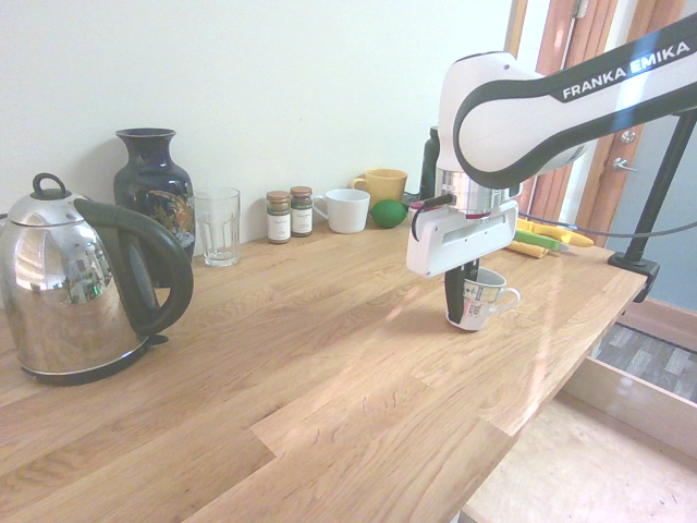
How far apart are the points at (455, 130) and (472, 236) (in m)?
0.186
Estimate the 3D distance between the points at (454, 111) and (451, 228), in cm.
13.9
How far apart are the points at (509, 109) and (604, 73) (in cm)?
7.3
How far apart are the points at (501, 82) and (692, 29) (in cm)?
13.4
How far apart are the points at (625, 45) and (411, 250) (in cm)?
29.1
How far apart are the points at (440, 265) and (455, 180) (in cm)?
10.7
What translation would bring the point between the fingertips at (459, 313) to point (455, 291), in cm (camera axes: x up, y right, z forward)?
3.4, -1.2, -2.9
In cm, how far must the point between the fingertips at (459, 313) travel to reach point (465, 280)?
6.0
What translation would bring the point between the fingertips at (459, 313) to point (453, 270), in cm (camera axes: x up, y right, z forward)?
6.4, -1.9, -4.4
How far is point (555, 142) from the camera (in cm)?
36.0
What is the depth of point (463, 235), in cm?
55.2
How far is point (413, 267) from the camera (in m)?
0.536
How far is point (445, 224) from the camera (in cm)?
52.3
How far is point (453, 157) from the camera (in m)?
0.517
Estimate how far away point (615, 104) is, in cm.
32.8
